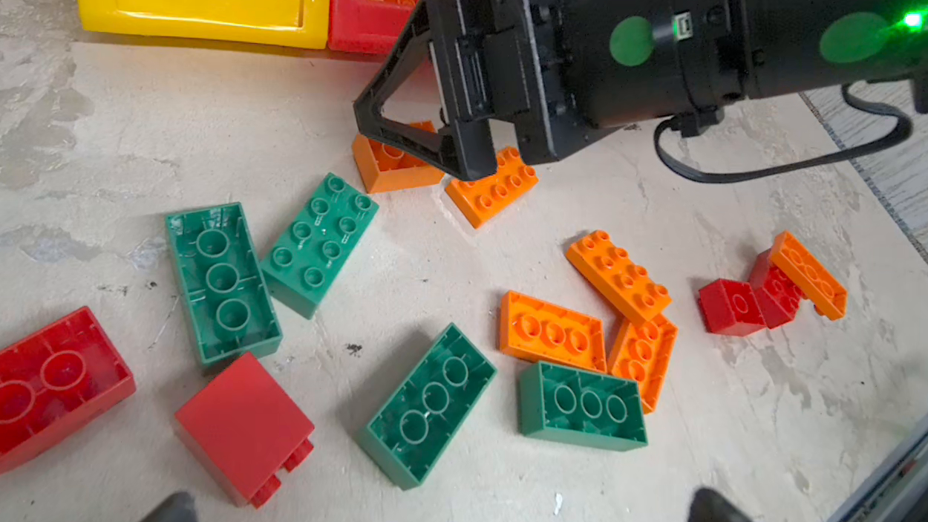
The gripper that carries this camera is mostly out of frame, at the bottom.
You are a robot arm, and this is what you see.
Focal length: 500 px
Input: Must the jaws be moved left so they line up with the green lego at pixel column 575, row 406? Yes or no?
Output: no
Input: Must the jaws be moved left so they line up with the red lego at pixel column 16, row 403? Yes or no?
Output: yes
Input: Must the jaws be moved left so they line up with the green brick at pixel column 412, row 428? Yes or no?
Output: yes
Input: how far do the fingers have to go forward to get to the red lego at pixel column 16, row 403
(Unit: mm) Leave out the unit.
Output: 64
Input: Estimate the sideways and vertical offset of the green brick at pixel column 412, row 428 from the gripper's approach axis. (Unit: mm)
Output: 11 left and 86 down
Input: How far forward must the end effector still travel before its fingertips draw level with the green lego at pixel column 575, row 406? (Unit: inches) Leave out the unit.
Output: 5.0
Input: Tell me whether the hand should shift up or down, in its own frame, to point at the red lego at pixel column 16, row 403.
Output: down
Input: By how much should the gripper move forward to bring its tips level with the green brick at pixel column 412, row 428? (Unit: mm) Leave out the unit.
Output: 98
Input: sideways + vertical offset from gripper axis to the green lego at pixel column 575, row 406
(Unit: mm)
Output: 71 right and 102 down
